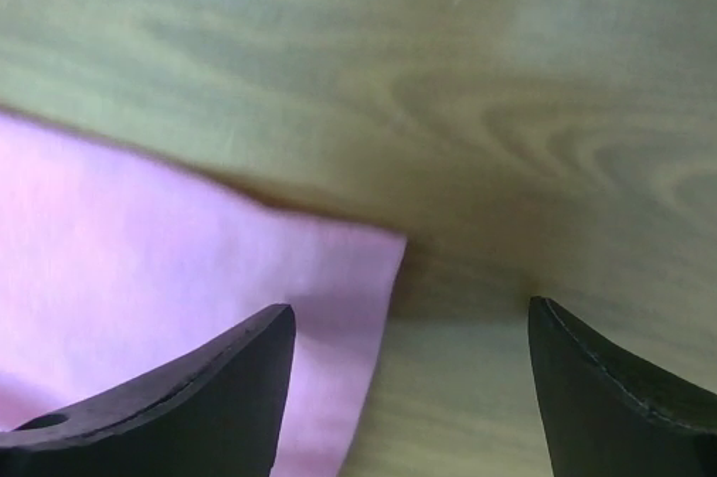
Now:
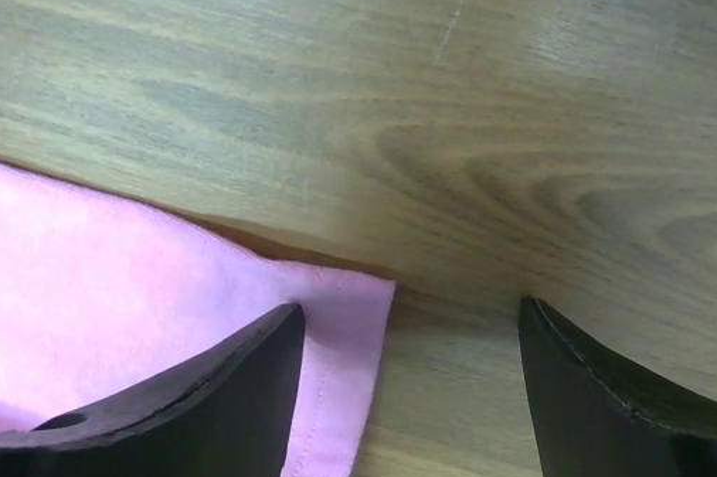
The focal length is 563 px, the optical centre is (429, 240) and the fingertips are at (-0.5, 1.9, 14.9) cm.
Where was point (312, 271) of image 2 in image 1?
[319, 226]
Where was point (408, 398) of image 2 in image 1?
[414, 359]
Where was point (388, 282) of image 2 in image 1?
[398, 241]
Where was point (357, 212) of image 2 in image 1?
[368, 162]
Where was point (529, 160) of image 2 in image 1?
[545, 113]
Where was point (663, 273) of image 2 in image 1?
[676, 231]
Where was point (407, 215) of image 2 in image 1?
[419, 167]
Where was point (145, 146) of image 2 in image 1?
[146, 90]
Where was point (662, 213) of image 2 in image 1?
[677, 168]
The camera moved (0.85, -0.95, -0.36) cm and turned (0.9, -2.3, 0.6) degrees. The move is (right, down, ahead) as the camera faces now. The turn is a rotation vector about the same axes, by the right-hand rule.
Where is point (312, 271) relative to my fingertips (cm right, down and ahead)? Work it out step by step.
In image 1: (319, 226)
Lens distortion: small
With the camera's turn undone = (319, 226) rotated by (-0.9, 2.3, -0.6) degrees = (342, 236)
Shift in y = 236 - 271 = -35 px
Pixels from centre = 236 - 240 = -4 px
Depth = (focal length * move down - pixels from centre * move ahead) / shift = (563 * (-0.95) - (-4) * (-0.36)) / (-35) = (-534.85 - 1.44) / (-35) = -536.29 / (-35) = 15.3 cm
Right of the camera = (x - centre x) * depth / focal length = (312 - 429) * 15.3 / 563 = -3.2 cm
Down from the camera = (y - centre y) * depth / focal length = (271 - 240) * 15.3 / 563 = 0.8 cm
From the fingertips = (right, down, depth) - fingertips = (-3.2, 0.8, 15.3) - (-0.5, 1.9, 14.9) = (-2.7, -1.1, 0.4) cm
Between the fingers? maybe
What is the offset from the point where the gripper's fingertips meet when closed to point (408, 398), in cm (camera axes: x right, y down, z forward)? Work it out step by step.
In image 1: (414, 359)
Lens distortion: small
With the camera's turn undone = (414, 359) rotated by (-0.9, 2.3, -0.6) degrees = (438, 368)
Shift in x = 438 - 408 = 30 px
Pixels from centre = 438 - 429 = 9 px
Depth = (focal length * move right - pixels from centre * move ahead) / shift = (563 * 0.85 - 9 * (-0.36)) / 30 = (478.55 - (-3.24)) / 30 = 481.79 / 30 = 16.1 cm
Right of the camera = (x - centre x) * depth / focal length = (408 - 429) * 16.1 / 563 = -0.6 cm
Down from the camera = (y - centre y) * depth / focal length = (398 - 240) * 16.1 / 563 = 4.5 cm
From the fingertips = (right, down, depth) - fingertips = (-0.6, 4.5, 16.1) - (-0.5, 1.9, 14.9) = (-0.1, 2.6, 1.2) cm
Between the fingers? no
